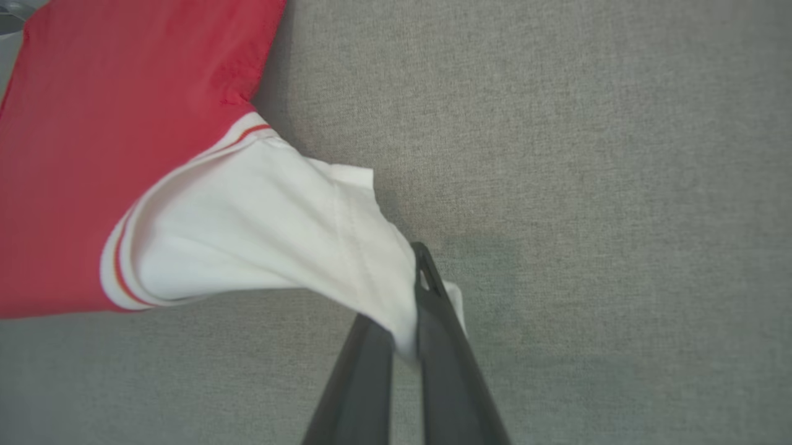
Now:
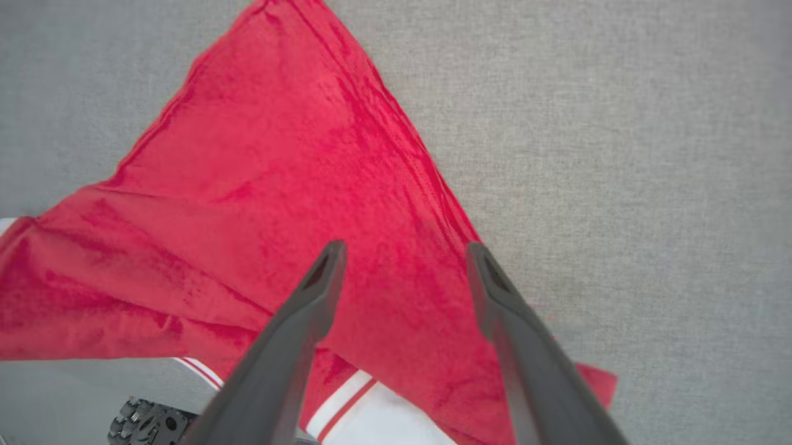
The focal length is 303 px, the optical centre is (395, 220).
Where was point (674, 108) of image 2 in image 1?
[600, 191]
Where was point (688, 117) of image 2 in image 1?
[619, 199]
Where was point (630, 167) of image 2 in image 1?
[559, 263]
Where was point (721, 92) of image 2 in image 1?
[655, 165]
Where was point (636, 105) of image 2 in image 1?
[555, 193]
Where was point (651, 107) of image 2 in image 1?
[573, 193]
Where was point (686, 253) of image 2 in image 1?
[642, 355]
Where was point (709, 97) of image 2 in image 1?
[640, 173]
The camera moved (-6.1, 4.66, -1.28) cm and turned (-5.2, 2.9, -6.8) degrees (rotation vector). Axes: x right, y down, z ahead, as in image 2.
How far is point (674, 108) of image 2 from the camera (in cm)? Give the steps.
Match in image 1: (600, 191)
Lens distortion: too large to triangulate
Estimated depth ≈ 16.3 cm
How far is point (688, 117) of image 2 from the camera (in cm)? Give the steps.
Match in image 1: (619, 199)
Lens distortion: too large to triangulate
Estimated depth ≈ 16.2 cm
